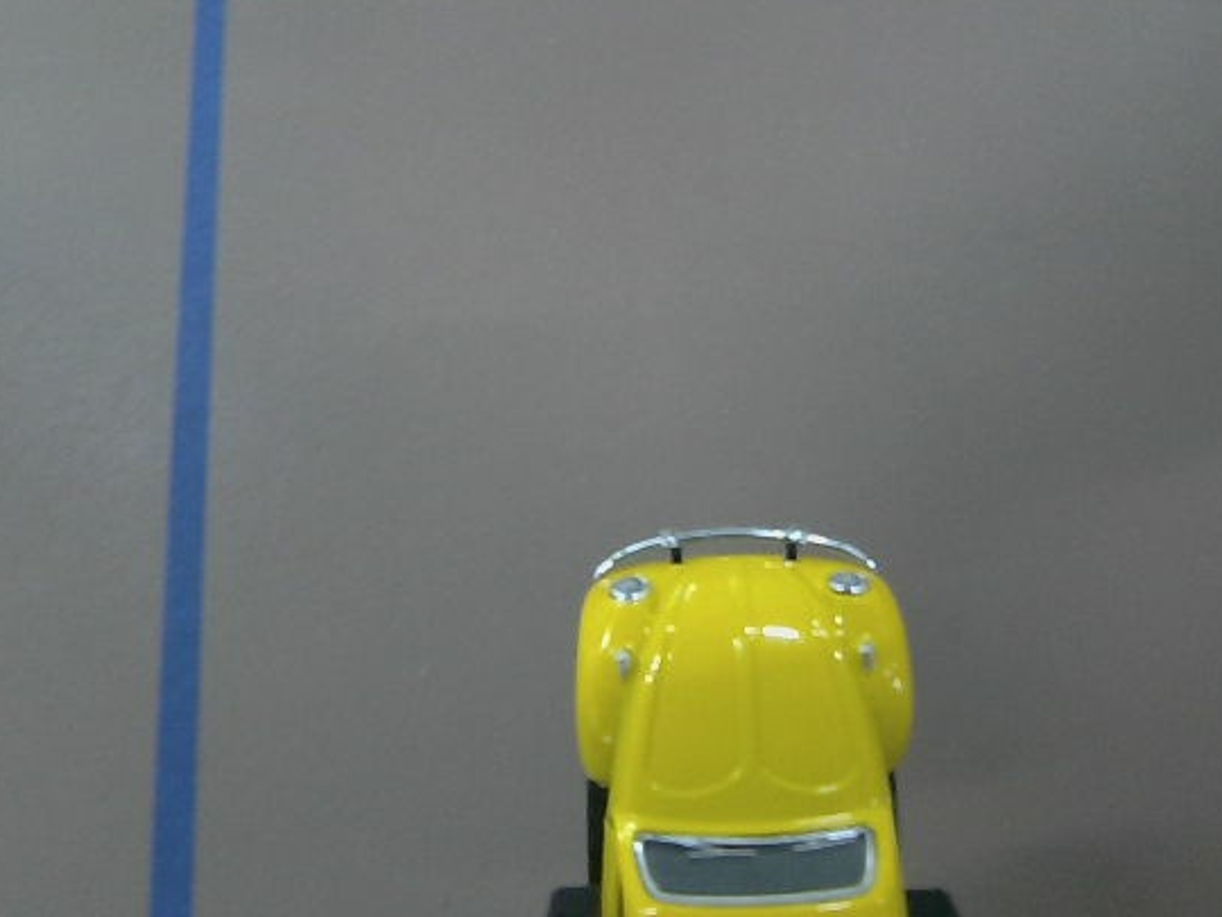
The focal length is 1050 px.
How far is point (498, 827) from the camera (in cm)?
24.0
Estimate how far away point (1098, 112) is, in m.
0.307
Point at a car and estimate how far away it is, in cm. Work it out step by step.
Location: (743, 684)
Endpoints: (578, 722), (910, 722)
Size in the image = 910 − 578 = 332 px
Physical size ≈ 4.6 cm
Depth = focal length × physical size ÷ size in the image = 1050 × 4.6 ÷ 332 = 14.5 cm
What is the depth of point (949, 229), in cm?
29.5
